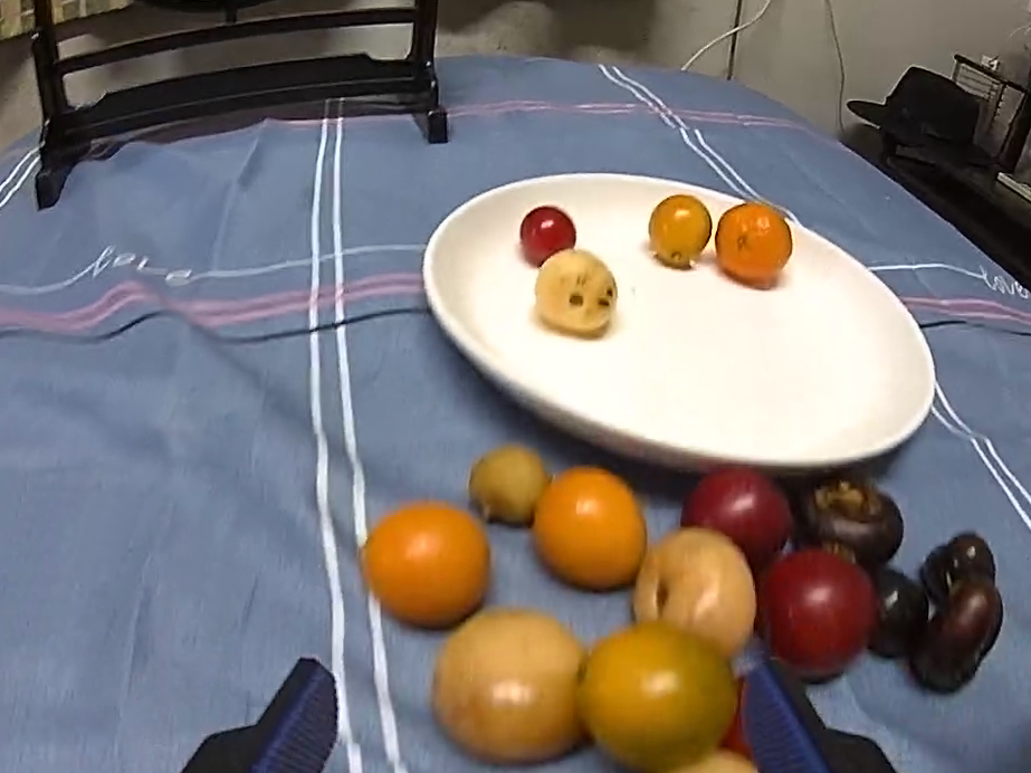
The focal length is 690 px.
What's the depth to the greenish-yellow round fruit in centimeters?
15.4cm
The greenish-yellow round fruit — how wide is it in reality in centimeters?
3.9cm
